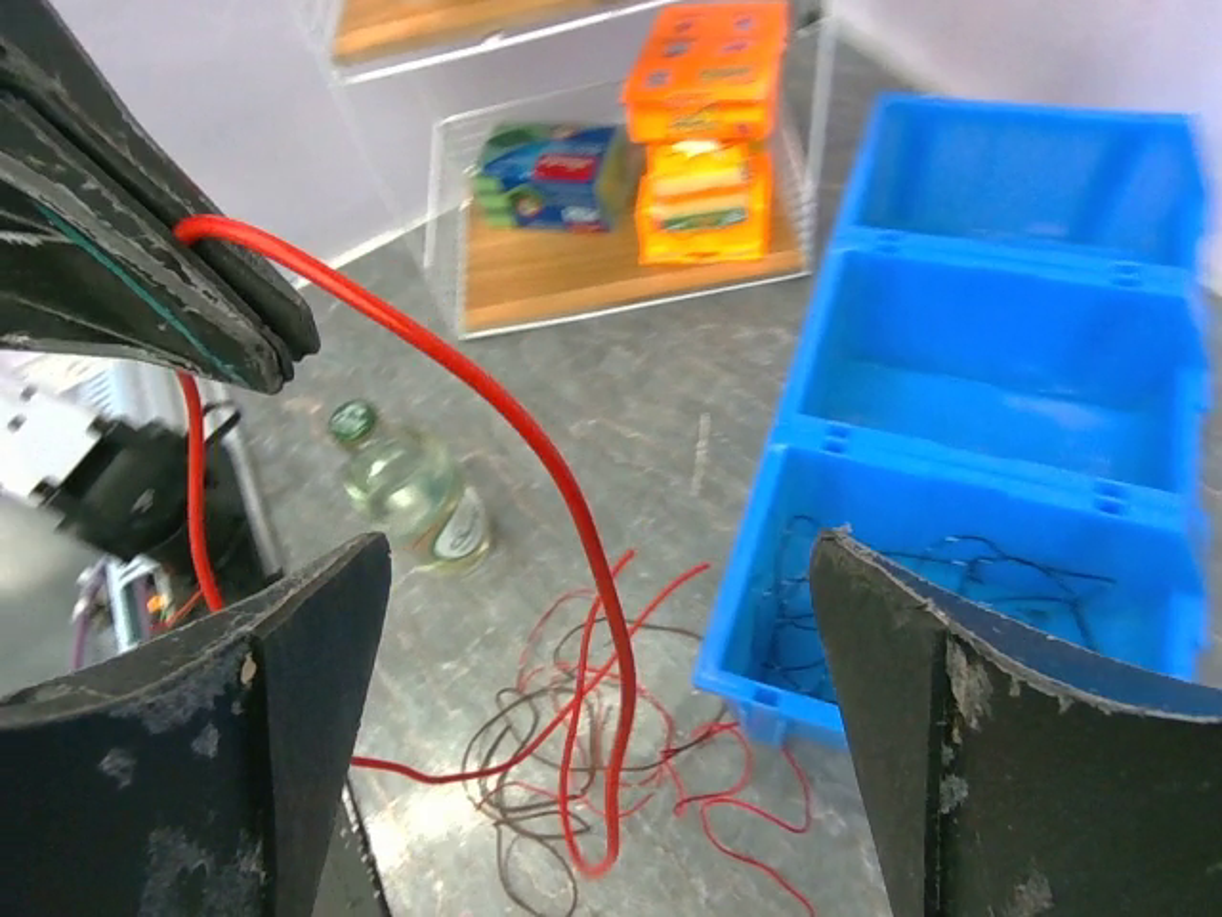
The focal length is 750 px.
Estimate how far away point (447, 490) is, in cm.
46.0
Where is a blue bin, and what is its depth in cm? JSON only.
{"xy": [1037, 180], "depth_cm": 55.0}
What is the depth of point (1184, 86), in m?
0.53
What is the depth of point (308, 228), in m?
0.75
